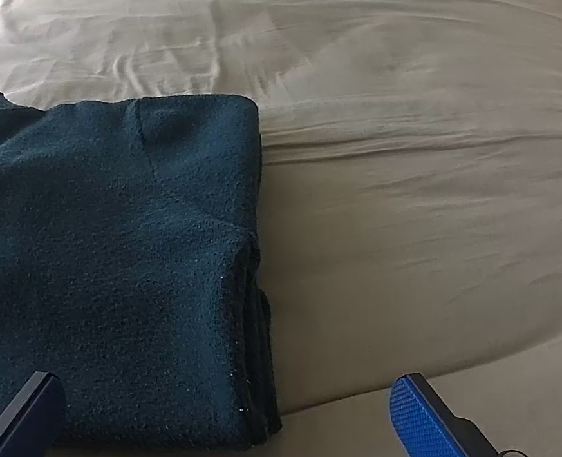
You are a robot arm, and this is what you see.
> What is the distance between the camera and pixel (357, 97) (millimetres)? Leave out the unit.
370
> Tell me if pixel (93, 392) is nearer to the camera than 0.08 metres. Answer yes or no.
No.
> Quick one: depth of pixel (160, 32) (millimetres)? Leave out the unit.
463
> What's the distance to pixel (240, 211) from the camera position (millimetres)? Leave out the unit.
245
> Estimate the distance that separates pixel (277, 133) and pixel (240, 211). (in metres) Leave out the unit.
0.110
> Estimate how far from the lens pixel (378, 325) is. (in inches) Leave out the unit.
8.8
